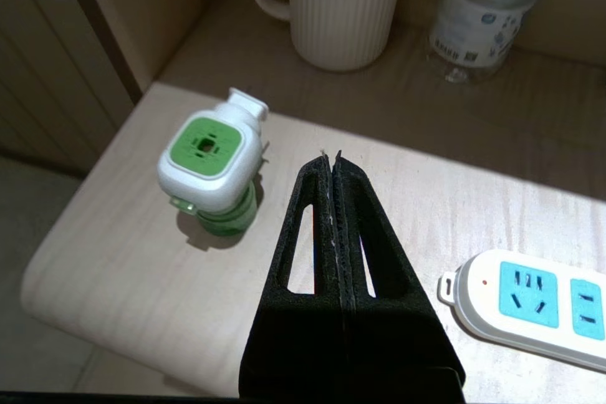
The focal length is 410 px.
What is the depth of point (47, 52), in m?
0.712
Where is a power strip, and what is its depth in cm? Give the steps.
Location: (568, 313)
Endpoints: (559, 359), (584, 270)
Span in pixels = sqrt((584 - 559)**2 + (359 - 270)**2) = 92 px
Actual span ~ 5.5 cm
Depth = focal length * actual span / span in pixels = 410 * 5.5 / 92 = 24.5 cm
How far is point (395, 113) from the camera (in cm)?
35.0
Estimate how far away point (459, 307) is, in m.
0.253
